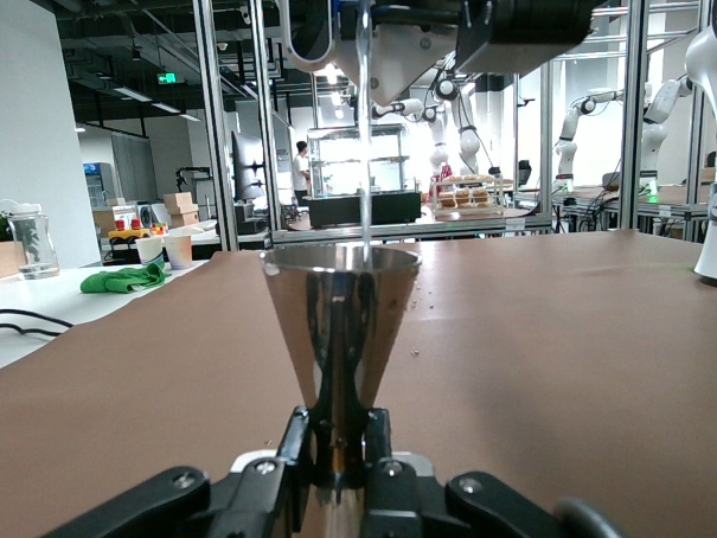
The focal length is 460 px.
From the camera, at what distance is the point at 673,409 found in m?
0.34

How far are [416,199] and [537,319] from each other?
1.51m

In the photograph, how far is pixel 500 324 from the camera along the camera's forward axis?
56.7cm

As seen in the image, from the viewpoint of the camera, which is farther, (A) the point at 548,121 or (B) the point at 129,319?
(A) the point at 548,121

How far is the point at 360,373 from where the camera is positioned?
0.398 ft

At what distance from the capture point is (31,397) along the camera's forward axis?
44.8 centimetres

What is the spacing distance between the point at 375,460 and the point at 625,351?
0.42 meters

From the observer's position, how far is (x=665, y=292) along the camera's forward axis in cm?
64.8

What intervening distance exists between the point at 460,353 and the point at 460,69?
1.013 feet

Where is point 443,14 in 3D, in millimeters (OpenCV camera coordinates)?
(46, -136, 246)

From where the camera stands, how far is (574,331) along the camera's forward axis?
0.52 meters

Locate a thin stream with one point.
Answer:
(365, 141)

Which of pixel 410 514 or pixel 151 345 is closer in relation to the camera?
pixel 410 514

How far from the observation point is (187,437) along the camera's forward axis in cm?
35.1

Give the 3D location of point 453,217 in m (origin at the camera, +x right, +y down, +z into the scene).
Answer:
(0.438, -0.238, 2.119)

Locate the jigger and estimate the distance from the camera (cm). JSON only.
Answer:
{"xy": [343, 313], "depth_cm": 11.2}

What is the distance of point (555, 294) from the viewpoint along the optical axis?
678 mm

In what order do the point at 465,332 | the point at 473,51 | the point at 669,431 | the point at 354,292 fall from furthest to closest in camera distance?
the point at 465,332, the point at 669,431, the point at 473,51, the point at 354,292

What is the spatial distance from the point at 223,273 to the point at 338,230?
901 millimetres
